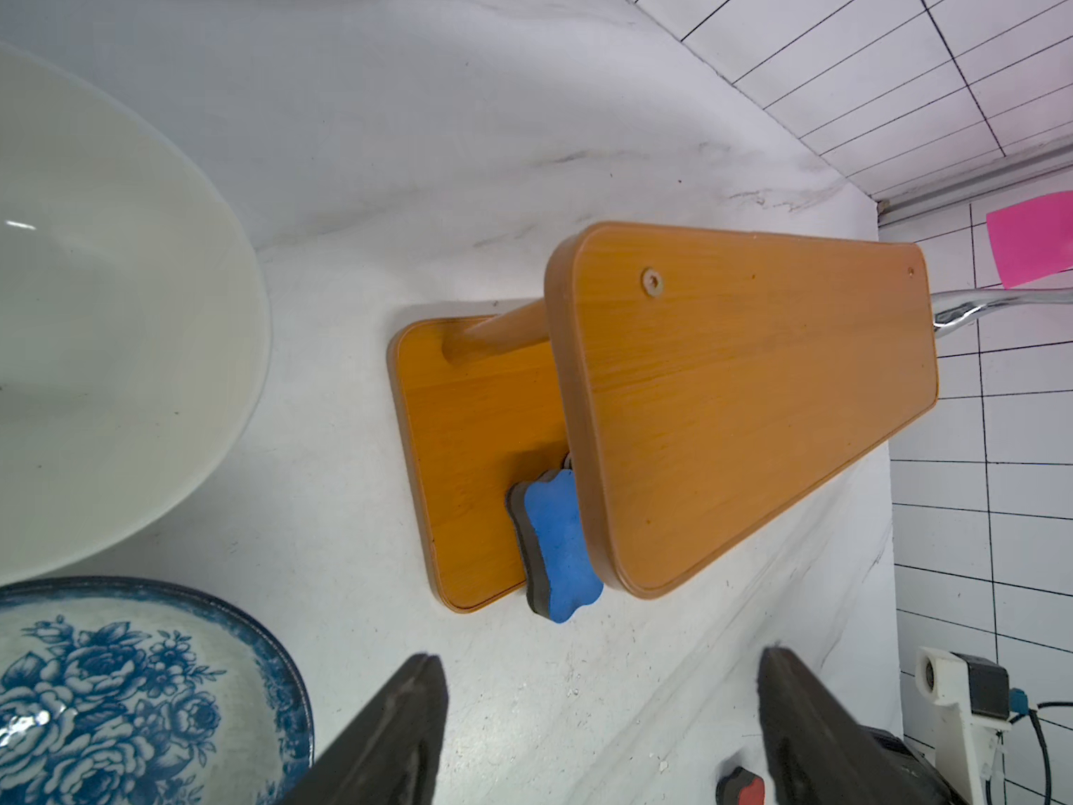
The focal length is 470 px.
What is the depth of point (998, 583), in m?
0.596
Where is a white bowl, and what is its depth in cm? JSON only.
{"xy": [80, 313], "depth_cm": 15.9}
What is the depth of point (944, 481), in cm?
64.3
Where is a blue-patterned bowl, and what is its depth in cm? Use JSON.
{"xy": [89, 699], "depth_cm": 15.0}
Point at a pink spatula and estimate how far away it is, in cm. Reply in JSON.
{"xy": [1045, 233], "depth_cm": 49.4}
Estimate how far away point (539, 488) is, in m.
0.241
